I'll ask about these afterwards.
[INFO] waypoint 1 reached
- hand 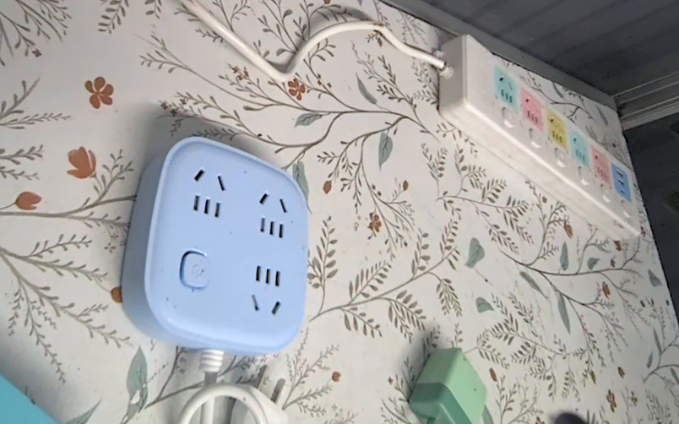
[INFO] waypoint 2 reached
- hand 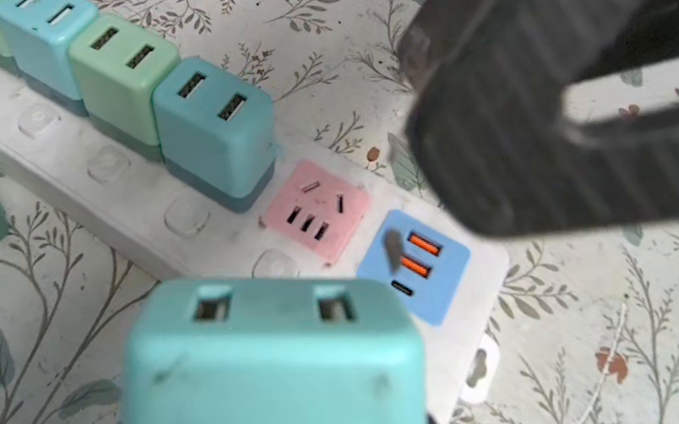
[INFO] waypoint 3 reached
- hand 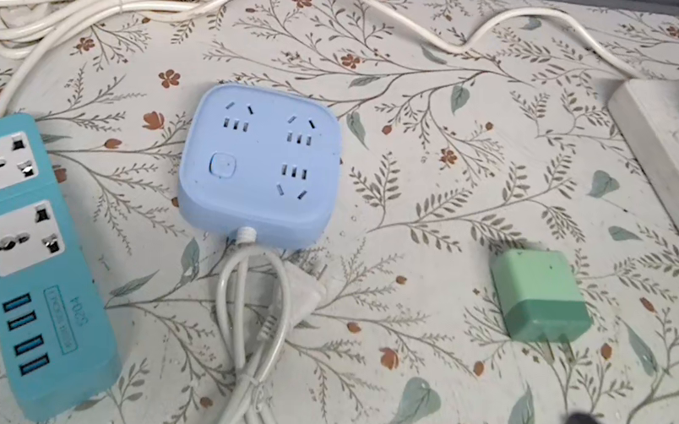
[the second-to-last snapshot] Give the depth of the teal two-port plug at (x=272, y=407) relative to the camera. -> Seen from the camera, the teal two-port plug at (x=272, y=407) lies at a depth of 75 millimeters.
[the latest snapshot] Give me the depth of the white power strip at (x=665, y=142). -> From the lens, the white power strip at (x=665, y=142) is about 447 millimeters away.
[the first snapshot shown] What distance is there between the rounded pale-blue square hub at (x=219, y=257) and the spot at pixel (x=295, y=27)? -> Measured in 3D, the distance from the rounded pale-blue square hub at (x=219, y=257) to the spot at pixel (x=295, y=27) is 195 millimeters.
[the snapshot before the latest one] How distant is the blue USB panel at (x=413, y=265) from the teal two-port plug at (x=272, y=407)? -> Between the teal two-port plug at (x=272, y=407) and the blue USB panel at (x=413, y=265), the distance is 157 millimeters.
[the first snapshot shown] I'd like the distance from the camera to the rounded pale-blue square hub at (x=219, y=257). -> Measured from the camera, the rounded pale-blue square hub at (x=219, y=257) is 290 millimeters away.
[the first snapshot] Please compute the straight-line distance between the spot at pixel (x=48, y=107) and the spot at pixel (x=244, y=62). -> Straight-line distance, the spot at pixel (x=48, y=107) to the spot at pixel (x=244, y=62): 138 millimeters.
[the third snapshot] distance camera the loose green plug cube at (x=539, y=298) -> The depth at the loose green plug cube at (x=539, y=298) is 354 millimeters.
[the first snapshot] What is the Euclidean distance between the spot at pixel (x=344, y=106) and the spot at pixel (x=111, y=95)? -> The spot at pixel (x=111, y=95) lies at a distance from the spot at pixel (x=344, y=106) of about 186 millimeters.
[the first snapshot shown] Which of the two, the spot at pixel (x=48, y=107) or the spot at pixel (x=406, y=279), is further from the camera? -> As for the spot at pixel (x=48, y=107) and the spot at pixel (x=406, y=279), the farther away is the spot at pixel (x=406, y=279).
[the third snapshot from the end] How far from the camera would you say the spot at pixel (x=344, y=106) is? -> The distance from the camera to the spot at pixel (x=344, y=106) is 430 millimeters.
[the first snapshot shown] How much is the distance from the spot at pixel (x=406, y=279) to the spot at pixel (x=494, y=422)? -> Between the spot at pixel (x=406, y=279) and the spot at pixel (x=494, y=422), the distance is 121 millimeters.
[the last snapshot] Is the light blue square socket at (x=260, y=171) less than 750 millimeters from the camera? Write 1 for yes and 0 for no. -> 1
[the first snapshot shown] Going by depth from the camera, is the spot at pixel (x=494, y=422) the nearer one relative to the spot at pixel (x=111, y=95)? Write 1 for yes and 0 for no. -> 0
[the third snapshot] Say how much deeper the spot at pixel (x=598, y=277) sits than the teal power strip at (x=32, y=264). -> Subtracting the depth of the teal power strip at (x=32, y=264) from that of the spot at pixel (x=598, y=277) gives 124 millimeters.
